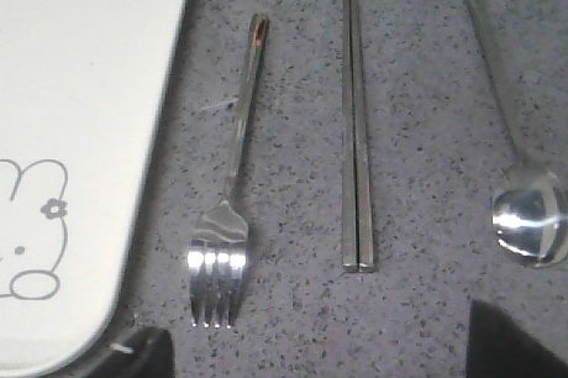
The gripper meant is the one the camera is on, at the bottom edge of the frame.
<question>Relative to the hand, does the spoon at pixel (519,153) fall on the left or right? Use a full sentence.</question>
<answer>With respect to the fingers, the spoon at pixel (519,153) is located on the right.</answer>
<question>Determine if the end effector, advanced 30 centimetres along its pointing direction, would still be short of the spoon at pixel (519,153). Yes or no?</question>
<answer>No</answer>
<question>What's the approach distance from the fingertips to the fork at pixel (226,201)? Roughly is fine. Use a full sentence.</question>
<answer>In the pointing direction, the distance still to close between the jaws and the fork at pixel (226,201) is 17 centimetres.</answer>
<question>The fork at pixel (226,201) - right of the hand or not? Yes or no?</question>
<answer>No</answer>
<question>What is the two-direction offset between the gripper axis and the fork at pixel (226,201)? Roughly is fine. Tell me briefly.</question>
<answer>Move the gripper 4 centimetres left and 3 centimetres down.</answer>
